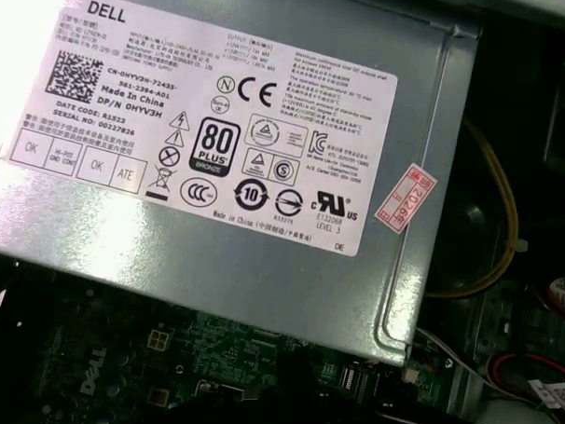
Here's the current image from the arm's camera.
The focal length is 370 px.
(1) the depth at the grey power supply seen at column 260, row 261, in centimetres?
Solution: Around 7.7 centimetres
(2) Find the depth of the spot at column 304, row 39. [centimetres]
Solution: Around 8.4 centimetres
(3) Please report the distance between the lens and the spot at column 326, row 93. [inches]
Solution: Around 3.3 inches
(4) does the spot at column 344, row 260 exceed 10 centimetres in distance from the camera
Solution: No
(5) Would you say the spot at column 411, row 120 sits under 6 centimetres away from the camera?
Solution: No
